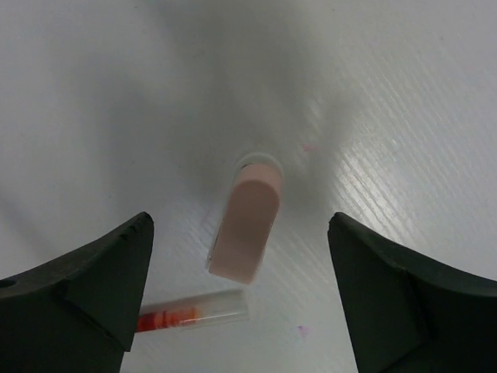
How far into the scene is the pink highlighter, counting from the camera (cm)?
14.5
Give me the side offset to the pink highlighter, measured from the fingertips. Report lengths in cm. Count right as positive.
0.6
